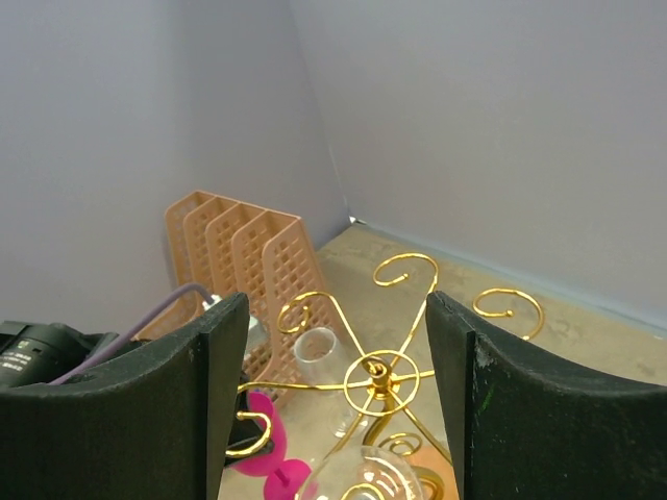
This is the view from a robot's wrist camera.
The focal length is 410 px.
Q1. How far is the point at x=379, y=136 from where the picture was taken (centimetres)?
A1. 87.3cm.

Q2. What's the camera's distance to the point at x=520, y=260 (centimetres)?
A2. 78.2cm.

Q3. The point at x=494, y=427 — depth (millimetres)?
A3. 84mm.

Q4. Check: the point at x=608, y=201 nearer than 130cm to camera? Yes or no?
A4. Yes.

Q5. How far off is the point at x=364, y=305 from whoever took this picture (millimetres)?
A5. 837mm.

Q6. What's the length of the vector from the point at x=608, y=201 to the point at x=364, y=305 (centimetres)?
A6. 45.9cm.

